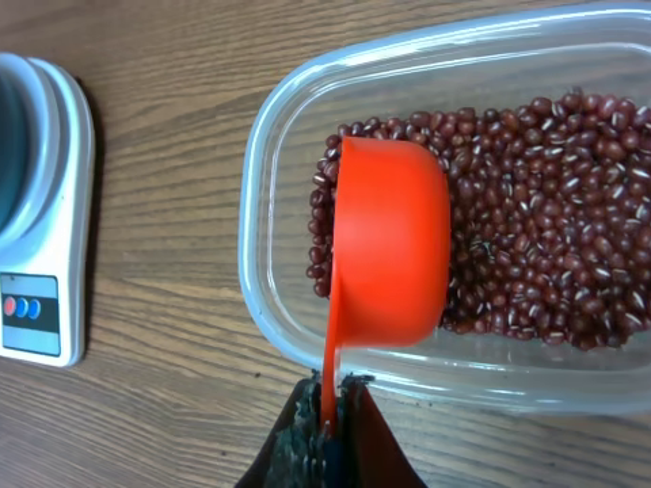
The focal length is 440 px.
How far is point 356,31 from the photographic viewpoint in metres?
0.24

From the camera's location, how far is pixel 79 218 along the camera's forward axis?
304 mm

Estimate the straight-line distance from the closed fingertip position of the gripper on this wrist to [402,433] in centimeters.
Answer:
13.0

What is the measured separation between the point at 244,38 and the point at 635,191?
0.753 feet

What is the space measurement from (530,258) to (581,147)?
4.5 cm

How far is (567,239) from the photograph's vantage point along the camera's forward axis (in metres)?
0.16

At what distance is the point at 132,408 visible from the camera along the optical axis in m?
0.29

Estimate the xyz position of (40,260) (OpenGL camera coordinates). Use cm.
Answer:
(-19.6, -1.2, -30.8)

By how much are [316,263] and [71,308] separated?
20.4 centimetres

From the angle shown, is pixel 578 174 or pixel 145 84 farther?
pixel 145 84

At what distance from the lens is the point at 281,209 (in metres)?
0.18

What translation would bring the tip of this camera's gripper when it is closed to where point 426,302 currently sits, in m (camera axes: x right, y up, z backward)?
(0.023, 0.019, -0.017)

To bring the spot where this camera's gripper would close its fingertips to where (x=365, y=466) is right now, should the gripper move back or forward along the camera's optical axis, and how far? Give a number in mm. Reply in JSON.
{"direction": "back", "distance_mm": 36}

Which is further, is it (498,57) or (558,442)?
(558,442)

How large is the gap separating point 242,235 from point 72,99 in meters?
0.22

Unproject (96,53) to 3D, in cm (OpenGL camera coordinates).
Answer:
(-17.3, 14.5, -33.8)

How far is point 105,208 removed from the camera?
0.32 m

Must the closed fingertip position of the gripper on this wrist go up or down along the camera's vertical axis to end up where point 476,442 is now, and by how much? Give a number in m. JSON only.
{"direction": "down", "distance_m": 0.054}

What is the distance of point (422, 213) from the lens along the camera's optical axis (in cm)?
11.1

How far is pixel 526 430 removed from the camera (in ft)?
0.60

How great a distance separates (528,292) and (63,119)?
30.7 cm

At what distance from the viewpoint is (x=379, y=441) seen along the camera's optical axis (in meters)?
0.07

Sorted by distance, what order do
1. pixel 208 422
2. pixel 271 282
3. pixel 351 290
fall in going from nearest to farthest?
1. pixel 351 290
2. pixel 271 282
3. pixel 208 422

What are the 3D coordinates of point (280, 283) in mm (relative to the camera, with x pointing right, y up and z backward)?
(-17, -15, -171)

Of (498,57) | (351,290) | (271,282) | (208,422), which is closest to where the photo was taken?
(351,290)

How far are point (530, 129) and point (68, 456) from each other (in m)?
0.35

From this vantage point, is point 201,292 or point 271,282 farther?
point 201,292
